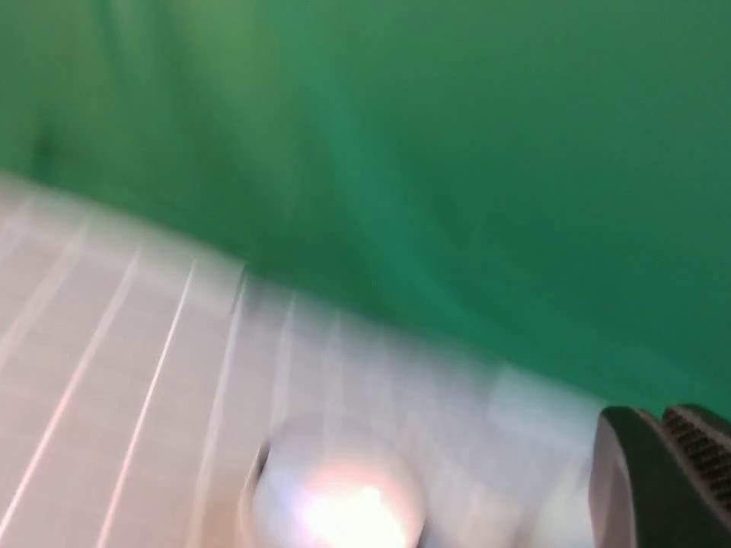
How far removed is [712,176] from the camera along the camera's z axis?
2.152 feet

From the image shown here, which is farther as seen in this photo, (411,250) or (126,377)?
(411,250)

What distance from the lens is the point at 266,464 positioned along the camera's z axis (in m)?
0.388

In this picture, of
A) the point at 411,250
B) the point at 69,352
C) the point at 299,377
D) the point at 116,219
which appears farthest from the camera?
the point at 411,250

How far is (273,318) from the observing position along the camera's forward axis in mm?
611

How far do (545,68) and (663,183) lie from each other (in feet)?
0.560

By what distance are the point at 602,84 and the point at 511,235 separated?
0.537 ft

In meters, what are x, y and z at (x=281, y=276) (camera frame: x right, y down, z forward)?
(-0.083, 0.003, 0.679)

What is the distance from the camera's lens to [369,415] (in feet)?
1.832

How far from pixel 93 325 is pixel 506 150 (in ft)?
1.262

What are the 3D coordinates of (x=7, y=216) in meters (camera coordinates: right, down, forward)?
(-0.280, -0.045, 0.550)

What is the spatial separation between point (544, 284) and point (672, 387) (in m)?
0.236

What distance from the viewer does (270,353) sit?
56.5 centimetres

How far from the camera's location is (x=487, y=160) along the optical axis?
25.23 inches

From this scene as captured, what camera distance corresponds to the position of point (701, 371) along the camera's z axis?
31.28 inches

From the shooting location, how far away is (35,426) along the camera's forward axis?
39.9 centimetres

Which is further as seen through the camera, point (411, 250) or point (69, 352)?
point (411, 250)

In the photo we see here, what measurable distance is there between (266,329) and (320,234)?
12.7cm

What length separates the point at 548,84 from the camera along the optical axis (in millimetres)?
606

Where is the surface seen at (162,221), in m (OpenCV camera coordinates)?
(-0.191, -0.050, 0.655)

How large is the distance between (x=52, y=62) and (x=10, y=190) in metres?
0.112

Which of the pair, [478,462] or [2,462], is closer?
[2,462]

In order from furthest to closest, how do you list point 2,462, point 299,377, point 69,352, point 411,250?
1. point 411,250
2. point 299,377
3. point 69,352
4. point 2,462
